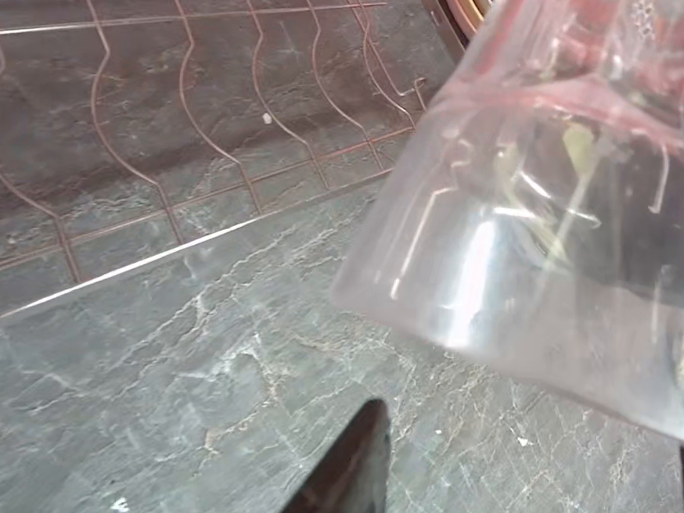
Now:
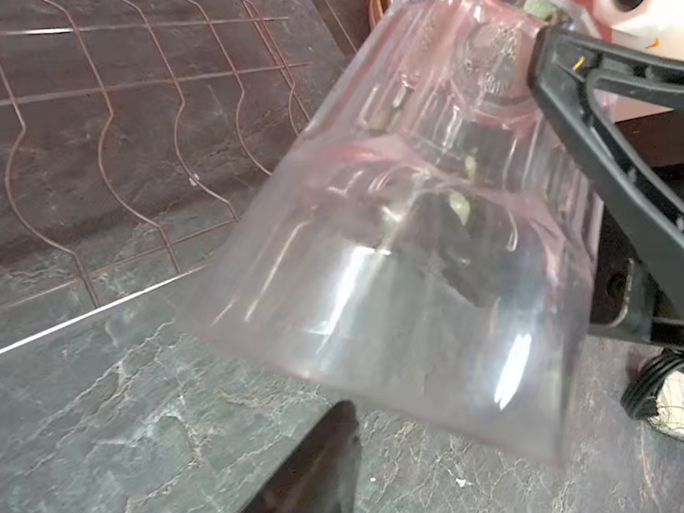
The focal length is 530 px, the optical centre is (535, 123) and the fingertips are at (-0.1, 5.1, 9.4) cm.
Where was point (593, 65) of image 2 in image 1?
out of view
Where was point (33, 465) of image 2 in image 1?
[118, 392]
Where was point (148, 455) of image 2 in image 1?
[225, 391]
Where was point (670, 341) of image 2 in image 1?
out of view
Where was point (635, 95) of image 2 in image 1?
out of view
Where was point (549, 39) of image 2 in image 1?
out of view
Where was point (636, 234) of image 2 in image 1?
out of view
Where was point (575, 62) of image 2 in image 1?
out of view
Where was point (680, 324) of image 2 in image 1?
out of view
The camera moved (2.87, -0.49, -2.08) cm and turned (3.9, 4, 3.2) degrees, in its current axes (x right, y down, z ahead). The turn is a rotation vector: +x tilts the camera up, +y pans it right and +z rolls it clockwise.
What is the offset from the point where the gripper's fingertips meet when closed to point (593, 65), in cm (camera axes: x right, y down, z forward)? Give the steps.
Same point in image 1: out of view, so can't triangulate
Estimated depth: about 12.1 cm
Right of the camera = (x - centre x) * depth / focal length = (593 - 535) * 12.1 / 530 = 1.3 cm
Down from the camera = (y - centre y) * depth / focal length = (65 - 123) * 12.1 / 530 = -1.3 cm
Offset = (right, down, depth) - fingertips = (1.3, -1.3, 12.1) - (-0.1, 5.1, 9.4) = (1.4, -6.4, 2.7) cm
Between the fingers? no
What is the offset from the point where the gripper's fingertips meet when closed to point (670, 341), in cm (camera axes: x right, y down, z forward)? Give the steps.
Same point in image 1: out of view, so can't triangulate
Estimated depth: about 16.3 cm
Right of the camera: about 4.2 cm
Down from the camera: about 6.3 cm
Offset = (right, down, depth) - fingertips = (4.2, 6.3, 16.3) - (-0.1, 5.1, 9.4) = (4.3, 1.2, 6.9) cm
Between the fingers? no
